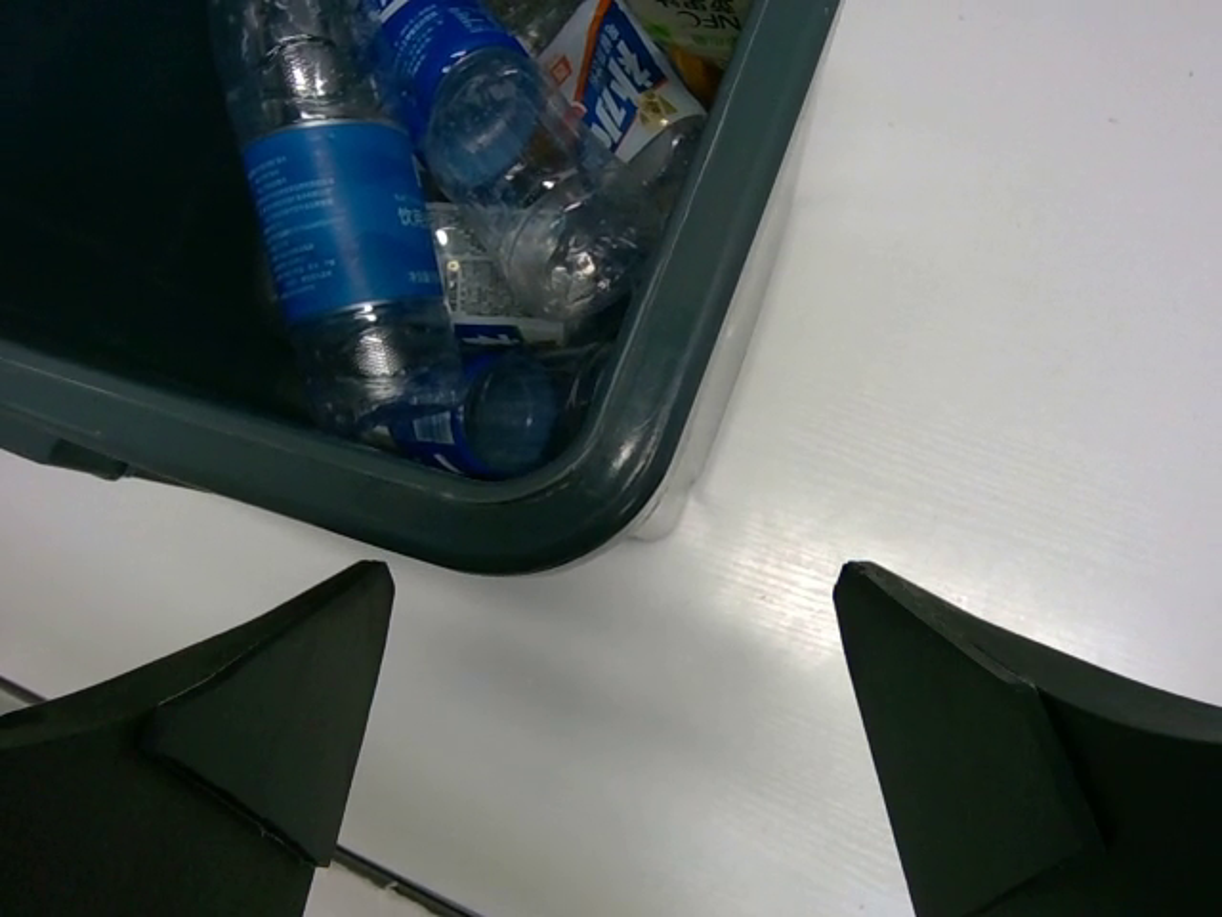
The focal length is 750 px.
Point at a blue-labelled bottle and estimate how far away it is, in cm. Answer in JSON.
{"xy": [333, 180], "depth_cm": 26.9}
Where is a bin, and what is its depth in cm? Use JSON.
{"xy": [163, 291], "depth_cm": 30.4}
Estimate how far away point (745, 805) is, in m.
0.398
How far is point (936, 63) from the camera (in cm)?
46.1
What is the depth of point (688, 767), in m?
0.406
